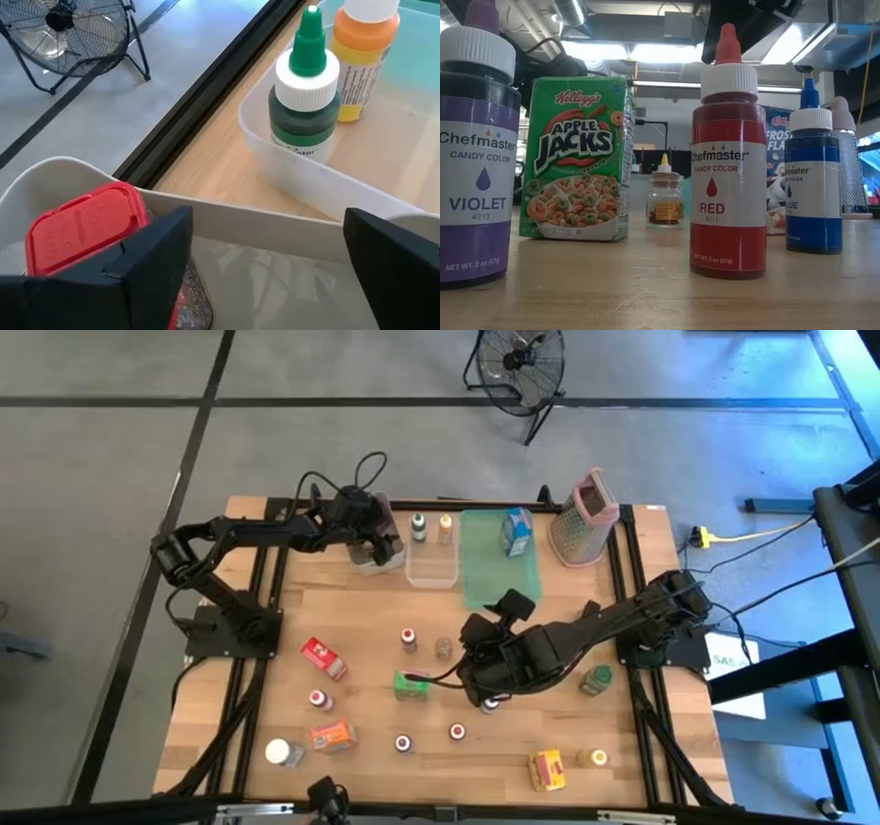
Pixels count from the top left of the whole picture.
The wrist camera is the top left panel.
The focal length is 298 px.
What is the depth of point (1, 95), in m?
1.536
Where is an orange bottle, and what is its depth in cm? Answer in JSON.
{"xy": [365, 55], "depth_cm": 16.6}
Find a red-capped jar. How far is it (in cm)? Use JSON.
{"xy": [91, 228], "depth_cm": 11.1}
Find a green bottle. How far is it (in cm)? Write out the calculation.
Pixel: (304, 91)
Opposite edges: (276, 76), (337, 87)
Size in pixels = √((337 - 276)² + (87 - 76)²) = 62 px
Real size ≈ 2.6 cm
Depth = focal length · real size / size in pixels = 298 · 2.6 / 62 = 12.5 cm
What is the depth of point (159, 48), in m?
1.592
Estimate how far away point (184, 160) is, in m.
0.223
